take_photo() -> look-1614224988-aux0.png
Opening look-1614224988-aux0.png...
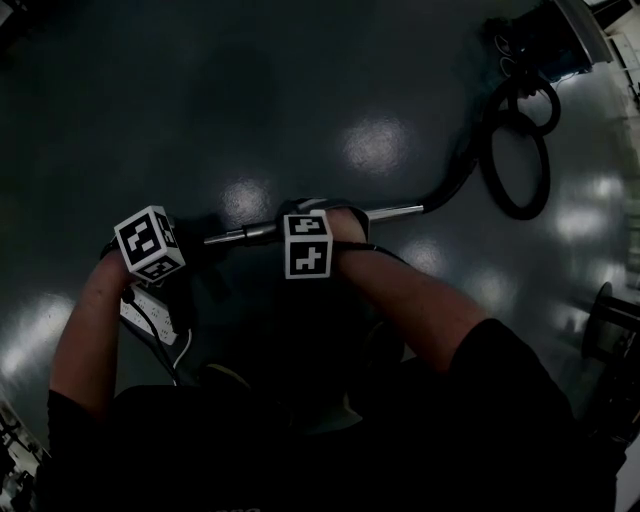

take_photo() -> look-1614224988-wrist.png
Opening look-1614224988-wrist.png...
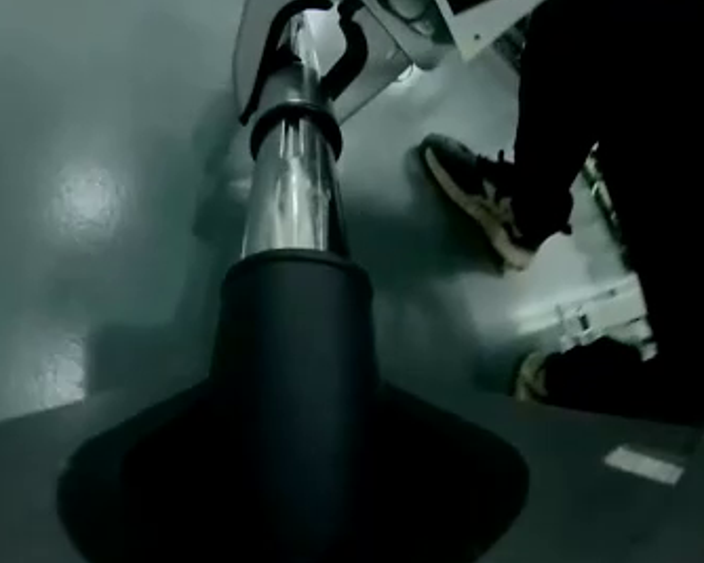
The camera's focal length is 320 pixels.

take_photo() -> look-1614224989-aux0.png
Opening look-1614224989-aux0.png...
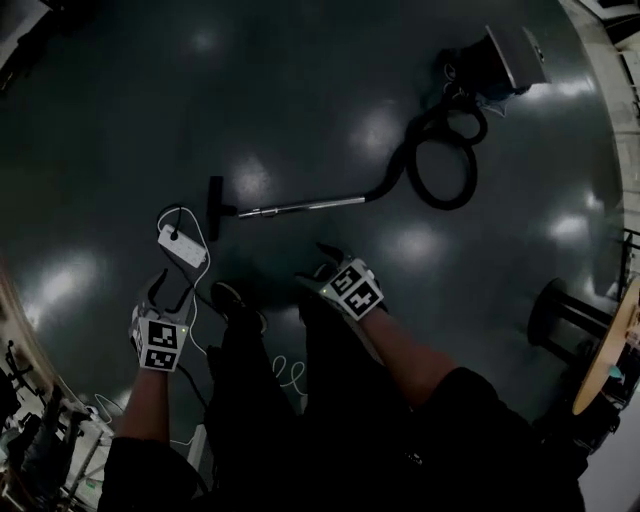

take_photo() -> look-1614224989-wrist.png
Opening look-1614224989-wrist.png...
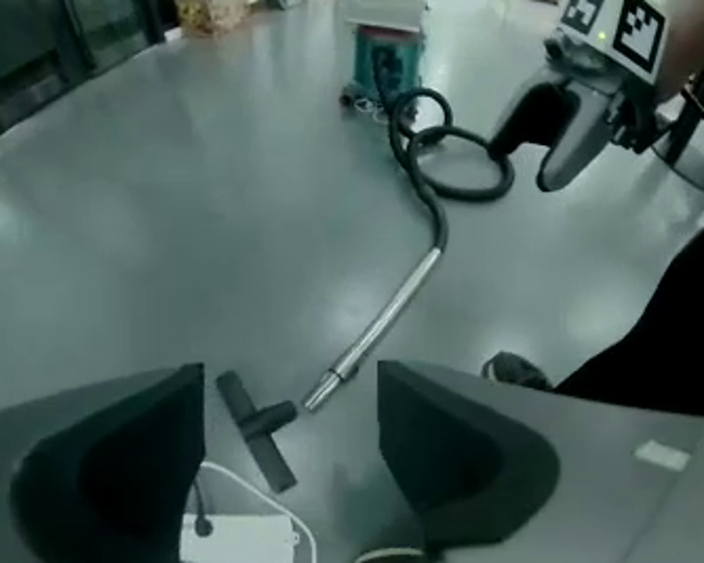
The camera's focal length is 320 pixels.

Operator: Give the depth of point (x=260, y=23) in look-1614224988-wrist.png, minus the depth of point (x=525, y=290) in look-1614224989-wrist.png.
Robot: -74.4 cm
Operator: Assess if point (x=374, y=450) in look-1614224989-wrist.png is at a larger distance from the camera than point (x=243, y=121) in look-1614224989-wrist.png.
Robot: nope
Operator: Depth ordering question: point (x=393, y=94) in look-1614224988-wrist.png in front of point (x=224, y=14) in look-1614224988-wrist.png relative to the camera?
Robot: nope
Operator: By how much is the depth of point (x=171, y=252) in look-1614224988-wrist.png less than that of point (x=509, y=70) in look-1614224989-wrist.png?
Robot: 167.0 cm
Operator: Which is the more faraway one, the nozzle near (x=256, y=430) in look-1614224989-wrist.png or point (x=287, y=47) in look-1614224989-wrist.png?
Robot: point (x=287, y=47) in look-1614224989-wrist.png
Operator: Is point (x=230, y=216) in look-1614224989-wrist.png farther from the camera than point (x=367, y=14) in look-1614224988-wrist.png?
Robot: yep
